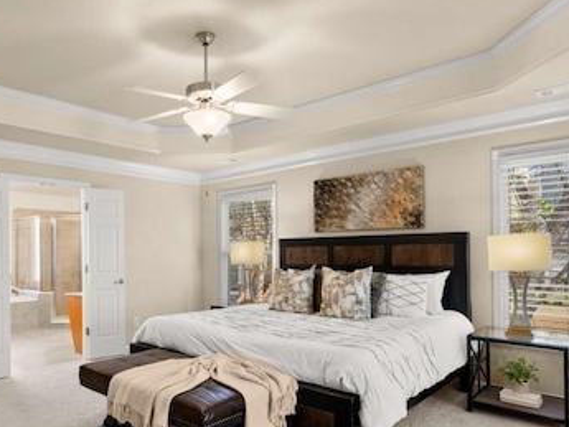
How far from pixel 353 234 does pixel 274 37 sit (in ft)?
8.13

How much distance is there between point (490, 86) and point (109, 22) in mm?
2786

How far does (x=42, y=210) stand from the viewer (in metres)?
8.18

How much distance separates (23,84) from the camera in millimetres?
3686

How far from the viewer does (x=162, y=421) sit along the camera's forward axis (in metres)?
2.25

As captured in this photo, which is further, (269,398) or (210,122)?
(210,122)

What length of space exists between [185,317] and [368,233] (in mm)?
2246

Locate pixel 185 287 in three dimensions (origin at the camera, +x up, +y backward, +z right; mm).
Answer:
(-1088, -6249, -1463)

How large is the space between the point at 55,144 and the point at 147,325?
2304mm

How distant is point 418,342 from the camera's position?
10.6ft

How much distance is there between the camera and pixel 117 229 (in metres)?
5.32

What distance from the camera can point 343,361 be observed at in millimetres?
2558

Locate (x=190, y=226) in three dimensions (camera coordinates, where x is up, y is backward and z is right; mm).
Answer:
(-207, -6399, -1411)

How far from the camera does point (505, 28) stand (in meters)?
3.38

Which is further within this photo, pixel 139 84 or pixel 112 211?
pixel 112 211

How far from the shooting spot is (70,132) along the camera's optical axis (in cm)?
430

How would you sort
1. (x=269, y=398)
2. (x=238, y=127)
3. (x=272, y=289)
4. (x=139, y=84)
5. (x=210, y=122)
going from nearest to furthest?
1. (x=269, y=398)
2. (x=210, y=122)
3. (x=139, y=84)
4. (x=272, y=289)
5. (x=238, y=127)

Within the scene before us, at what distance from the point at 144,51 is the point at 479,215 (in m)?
3.23

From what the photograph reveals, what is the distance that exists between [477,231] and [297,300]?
174 centimetres

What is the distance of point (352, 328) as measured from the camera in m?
3.42

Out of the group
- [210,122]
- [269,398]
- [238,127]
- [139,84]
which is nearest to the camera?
[269,398]

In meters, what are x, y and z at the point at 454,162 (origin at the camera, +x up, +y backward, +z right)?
(0.45, -4.57, 1.54)

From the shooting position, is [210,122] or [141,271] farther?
[141,271]
